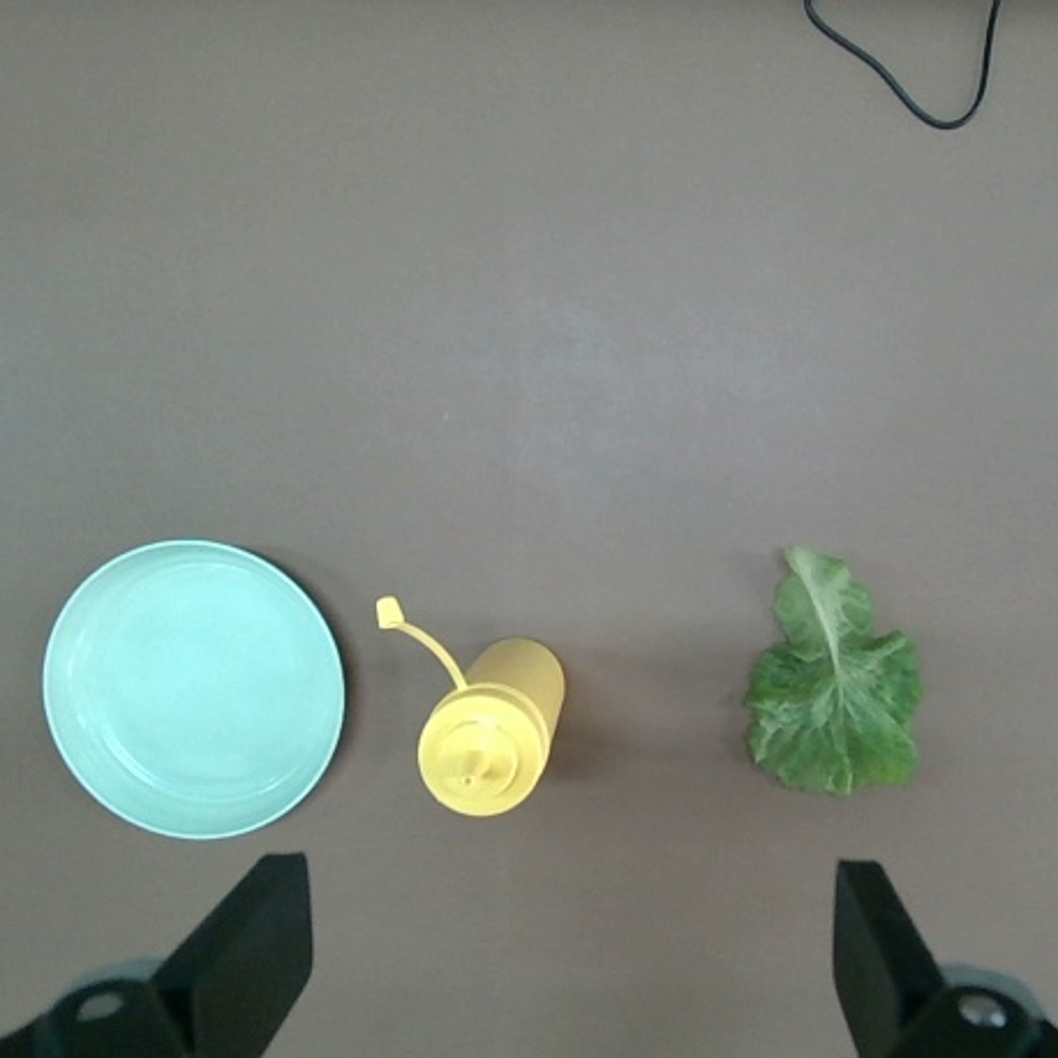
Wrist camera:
### Compute the real length of the leaf. (in centimeters) Roughly is fine.
Estimated 15 centimeters.

### What's the minimum gripper opening that fits around the green plate? (in centimeters) Roughly is fine.
I'd put it at 20 centimeters.

### distance from camera to the yellow bottle? (in centimeters) Roughly is fine.
It's about 43 centimeters away.

### Not the length, the width: how wide is the leaf? (in centimeters) Roughly is fine.
I'd say 11 centimeters.

